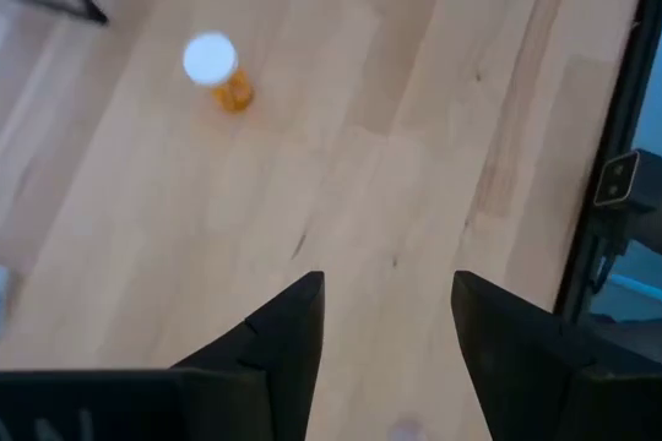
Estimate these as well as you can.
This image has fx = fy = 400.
Query: Shift the hand to face the small orange pill bottle: how much over and up or down? Answer in a sentence.
Result: Relative to where the gripper currently aims, the small orange pill bottle lies 127 mm left and 66 mm up.
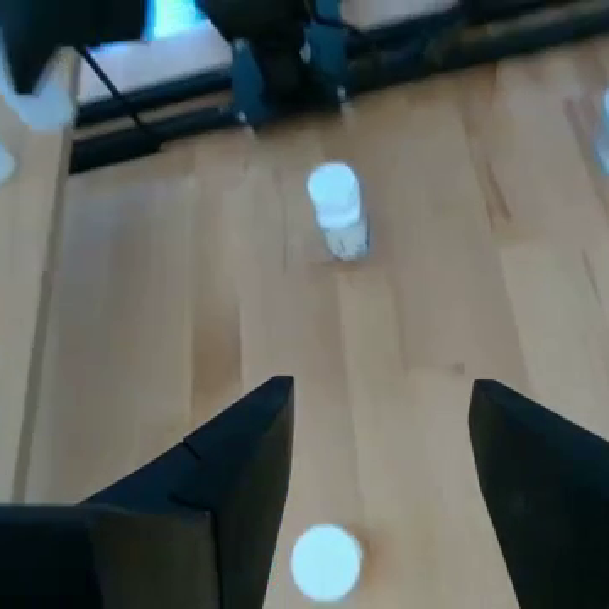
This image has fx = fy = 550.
Query: Shift the hand to face the white cap at (327, 552): how much over and up or down? Answer in a sentence.
Result: Relative to where the gripper currently aims, the white cap at (327, 552) lies 16 mm left and 208 mm down.
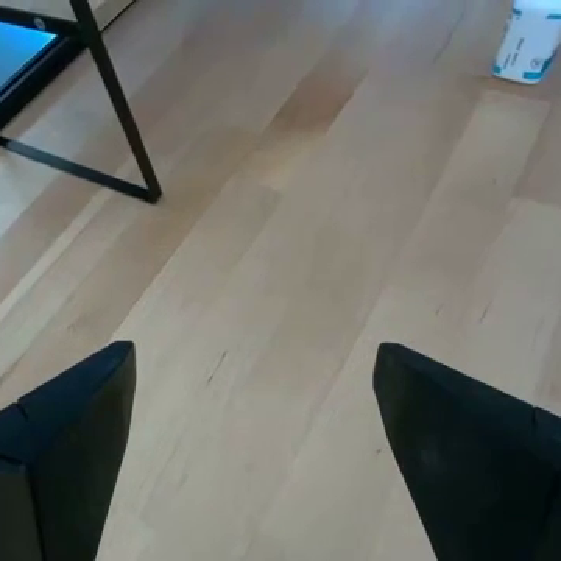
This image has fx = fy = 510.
Query: Shift the hand to face the small translucent white bottle: how much over and up or down? Answer in a sentence.
Result: Relative to where the gripper currently aims, the small translucent white bottle lies 220 mm right and 94 mm up.
